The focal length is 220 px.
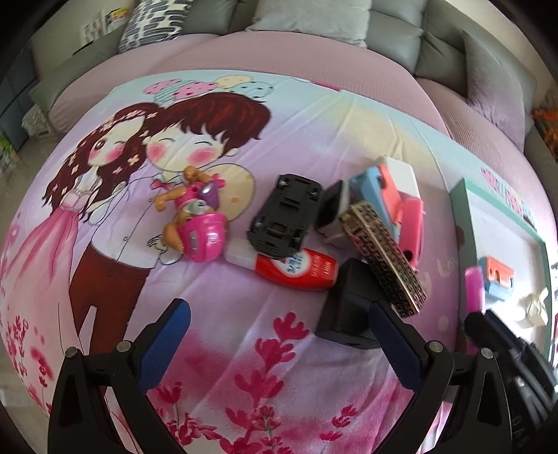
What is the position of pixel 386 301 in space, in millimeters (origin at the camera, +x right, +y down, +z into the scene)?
(70, 39, 121)

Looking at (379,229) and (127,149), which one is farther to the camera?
(127,149)

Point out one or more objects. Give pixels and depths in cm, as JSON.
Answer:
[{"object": "box", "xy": [348, 307], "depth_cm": 11.6}, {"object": "tube", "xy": [296, 267], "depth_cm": 13.4}]

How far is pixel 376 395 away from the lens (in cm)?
11.3

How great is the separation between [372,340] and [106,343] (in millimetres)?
190

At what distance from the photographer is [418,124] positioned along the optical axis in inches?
9.99

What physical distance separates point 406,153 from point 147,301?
302 mm

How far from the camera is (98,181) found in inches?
6.69

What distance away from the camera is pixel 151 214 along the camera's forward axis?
161 millimetres

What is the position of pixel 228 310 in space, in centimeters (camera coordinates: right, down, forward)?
(-3.3, 4.6, 13.5)

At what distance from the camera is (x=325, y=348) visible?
128 mm

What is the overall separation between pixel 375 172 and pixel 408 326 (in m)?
0.106

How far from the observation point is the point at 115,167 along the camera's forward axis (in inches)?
6.99

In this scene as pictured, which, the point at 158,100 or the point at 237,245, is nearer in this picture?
the point at 237,245

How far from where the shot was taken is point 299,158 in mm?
189

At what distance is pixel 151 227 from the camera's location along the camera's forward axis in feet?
0.512

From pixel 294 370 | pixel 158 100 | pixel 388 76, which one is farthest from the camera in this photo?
pixel 388 76

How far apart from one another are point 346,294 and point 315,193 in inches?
2.91
